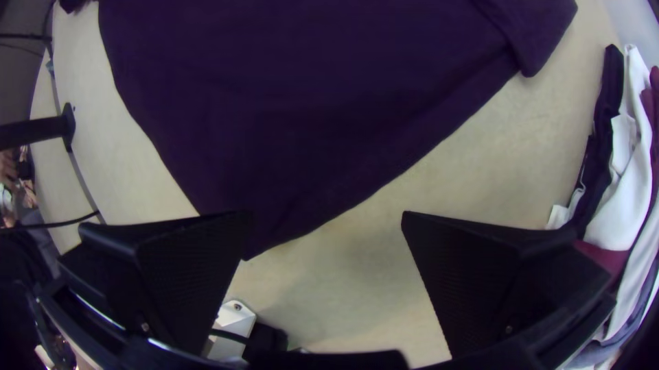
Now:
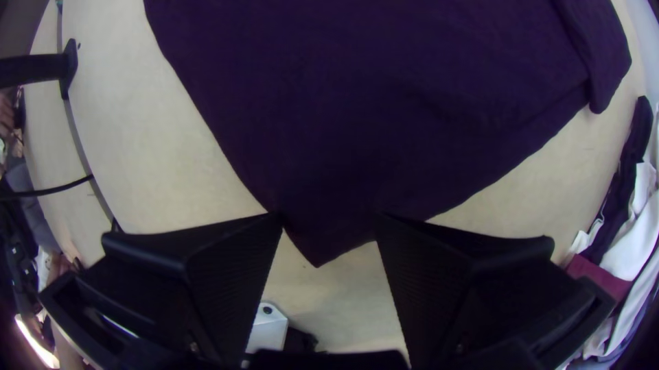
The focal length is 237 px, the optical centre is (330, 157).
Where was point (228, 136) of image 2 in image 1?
[180, 167]
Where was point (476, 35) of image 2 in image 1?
[351, 42]
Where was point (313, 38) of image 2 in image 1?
[221, 85]
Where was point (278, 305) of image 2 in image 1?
[245, 301]
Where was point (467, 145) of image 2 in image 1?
[358, 143]
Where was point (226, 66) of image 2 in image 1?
[172, 117]
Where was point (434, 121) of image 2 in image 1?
[321, 129]
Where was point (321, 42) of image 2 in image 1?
[227, 87]
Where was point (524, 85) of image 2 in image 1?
[418, 72]
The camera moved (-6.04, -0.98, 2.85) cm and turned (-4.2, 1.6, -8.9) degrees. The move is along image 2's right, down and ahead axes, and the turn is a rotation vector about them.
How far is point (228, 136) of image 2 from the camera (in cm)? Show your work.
In image 1: (180, 167)
Lens distortion: too large to triangulate
Estimated depth ≈ 12.0 cm
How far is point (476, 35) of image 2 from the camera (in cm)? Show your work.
In image 1: (351, 42)
Lens distortion: too large to triangulate
Estimated depth ≈ 10.1 cm
